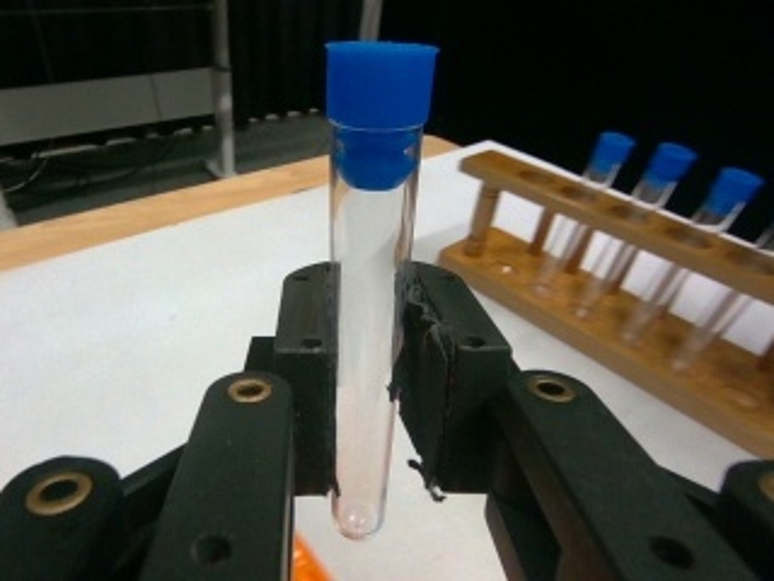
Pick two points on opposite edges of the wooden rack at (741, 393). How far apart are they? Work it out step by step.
Physical span ≈ 9.0 cm
Edges: (625, 375), (683, 224)
Span in the image = √((683 - 625)² + (375 - 224)²) = 162 px
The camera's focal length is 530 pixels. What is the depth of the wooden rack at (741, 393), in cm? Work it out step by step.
Depth = focal length · physical span / span in the image = 530 · 9.0 / 162 = 29.4 cm
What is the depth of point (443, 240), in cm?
42.5
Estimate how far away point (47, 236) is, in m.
0.433
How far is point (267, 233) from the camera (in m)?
0.419
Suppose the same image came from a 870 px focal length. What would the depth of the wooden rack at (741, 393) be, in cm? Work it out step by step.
Depth = focal length · physical span / span in the image = 870 · 9.0 / 162 = 48.3 cm
